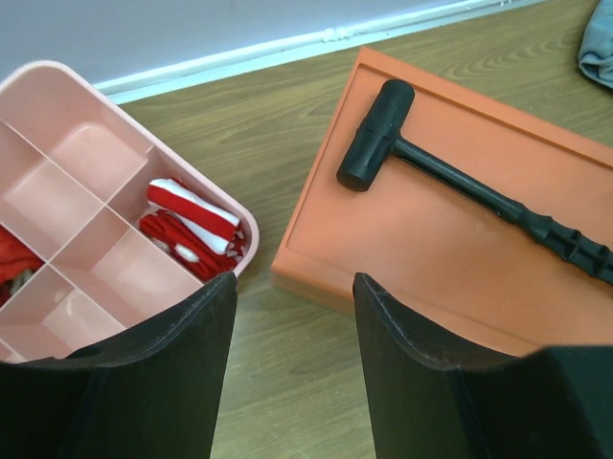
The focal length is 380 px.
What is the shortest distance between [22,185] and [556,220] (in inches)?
17.58

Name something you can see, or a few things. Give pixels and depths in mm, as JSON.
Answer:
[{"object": "box lid", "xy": [411, 248], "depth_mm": 227}, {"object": "tray", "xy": [90, 153], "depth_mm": 363}, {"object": "hammer", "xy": [383, 143], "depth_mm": 218}]

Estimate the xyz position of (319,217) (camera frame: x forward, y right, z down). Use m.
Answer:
(0.225, 0.006, -0.010)

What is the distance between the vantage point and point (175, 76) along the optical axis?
39.9 cm

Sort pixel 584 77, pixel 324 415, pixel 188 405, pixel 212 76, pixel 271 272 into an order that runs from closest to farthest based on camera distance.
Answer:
pixel 188 405
pixel 271 272
pixel 324 415
pixel 212 76
pixel 584 77

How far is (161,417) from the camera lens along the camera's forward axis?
2.96 inches

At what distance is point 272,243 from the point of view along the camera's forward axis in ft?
1.20

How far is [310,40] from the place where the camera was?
0.42 metres

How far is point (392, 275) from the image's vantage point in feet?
0.73

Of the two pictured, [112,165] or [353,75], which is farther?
[112,165]

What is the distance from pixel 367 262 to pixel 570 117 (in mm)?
374

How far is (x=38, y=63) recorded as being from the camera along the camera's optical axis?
29.1cm

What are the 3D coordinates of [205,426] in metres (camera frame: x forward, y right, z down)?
(0.106, -0.029, 0.055)

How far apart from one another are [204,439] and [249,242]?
0.22 m

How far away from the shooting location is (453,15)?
44.5 centimetres

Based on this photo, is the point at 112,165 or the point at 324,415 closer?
the point at 324,415

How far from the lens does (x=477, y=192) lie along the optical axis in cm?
22.7

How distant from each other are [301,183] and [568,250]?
0.24 meters
